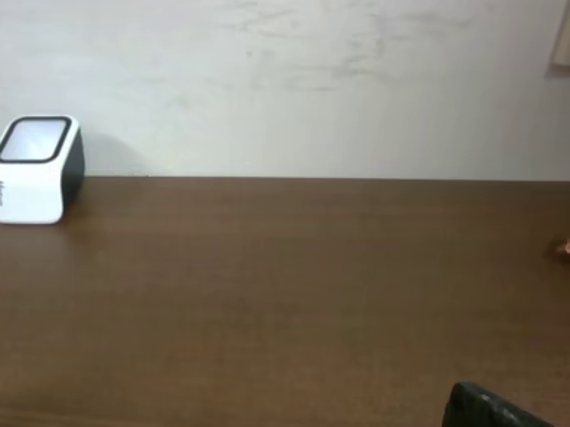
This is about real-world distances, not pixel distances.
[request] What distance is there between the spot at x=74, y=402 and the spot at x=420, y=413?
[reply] Approximately 22.0 cm.
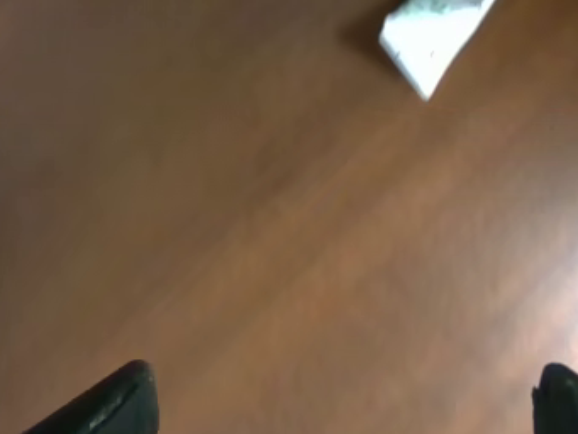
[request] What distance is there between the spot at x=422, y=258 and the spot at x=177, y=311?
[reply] Approximately 20.5 cm.
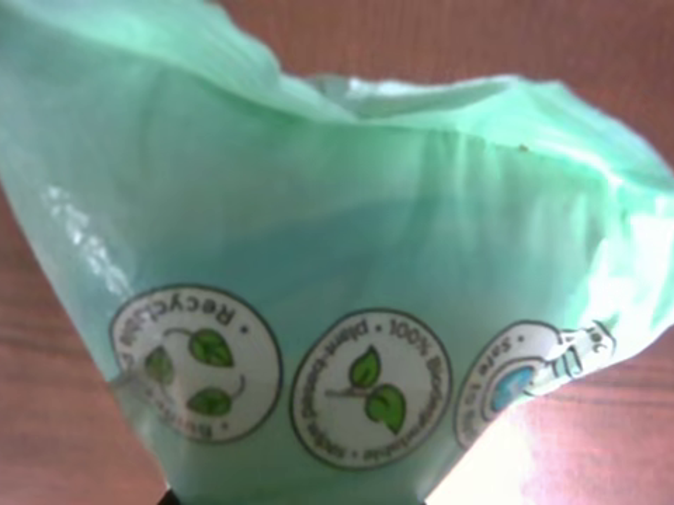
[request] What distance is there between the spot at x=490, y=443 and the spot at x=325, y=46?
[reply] Approximately 20.2 cm.
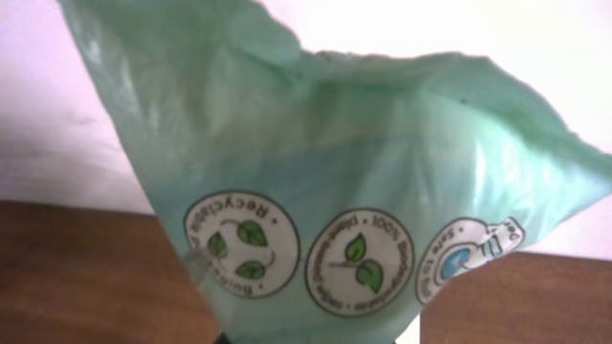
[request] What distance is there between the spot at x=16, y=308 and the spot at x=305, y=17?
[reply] Approximately 48.9 cm.
